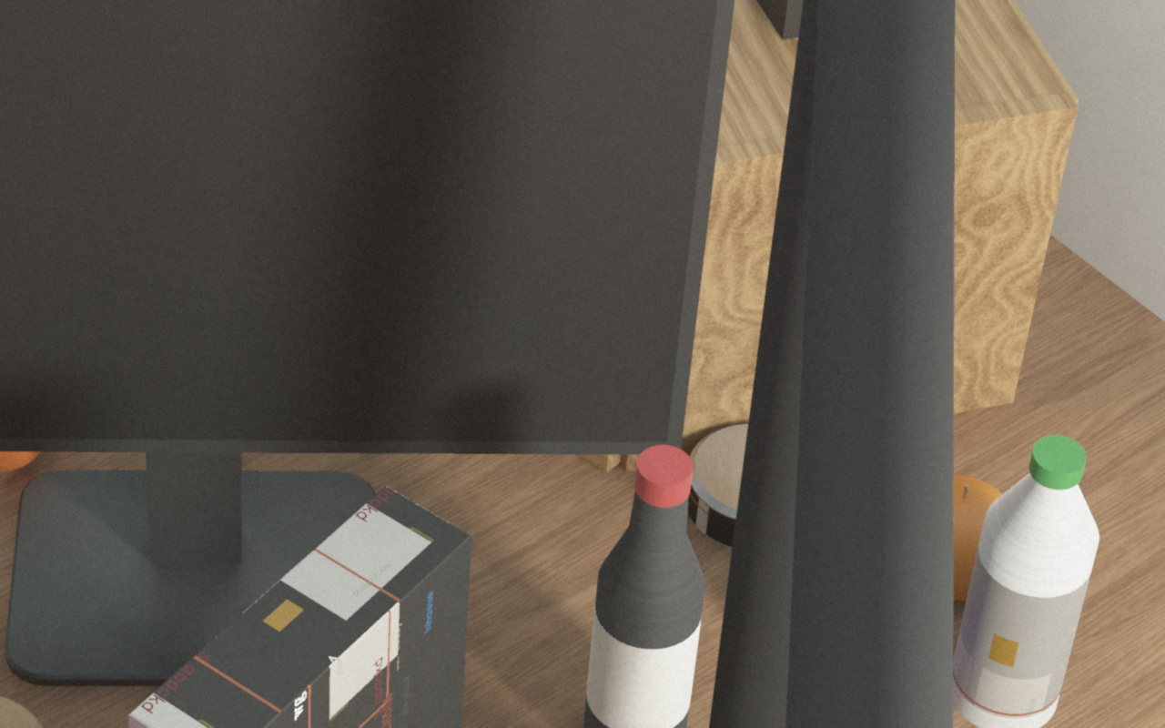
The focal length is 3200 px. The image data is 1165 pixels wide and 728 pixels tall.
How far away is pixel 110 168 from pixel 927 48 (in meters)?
0.632

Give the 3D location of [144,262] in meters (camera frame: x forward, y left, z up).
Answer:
(1.753, 0.240, 0.056)

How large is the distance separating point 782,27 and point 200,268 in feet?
1.349

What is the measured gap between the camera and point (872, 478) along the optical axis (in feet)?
3.470

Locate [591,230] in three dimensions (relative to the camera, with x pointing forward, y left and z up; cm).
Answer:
(175.4, -0.5, 7.3)

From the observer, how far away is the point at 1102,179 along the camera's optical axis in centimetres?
215.3

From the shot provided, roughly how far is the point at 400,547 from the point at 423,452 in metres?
0.278

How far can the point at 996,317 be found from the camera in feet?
6.672

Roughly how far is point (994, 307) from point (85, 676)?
2.013 feet

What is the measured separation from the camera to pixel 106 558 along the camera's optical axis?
6.354 feet

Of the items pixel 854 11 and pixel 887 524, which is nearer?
pixel 887 524

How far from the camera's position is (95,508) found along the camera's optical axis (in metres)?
1.966

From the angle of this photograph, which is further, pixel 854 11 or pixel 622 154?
pixel 622 154

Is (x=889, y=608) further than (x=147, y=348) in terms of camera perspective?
No

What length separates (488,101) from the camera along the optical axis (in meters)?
1.687

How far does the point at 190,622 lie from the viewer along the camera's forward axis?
1.904m

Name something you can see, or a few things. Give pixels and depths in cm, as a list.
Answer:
- bottle [1026, 593]: 180.9 cm

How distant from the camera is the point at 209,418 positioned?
1.839 m
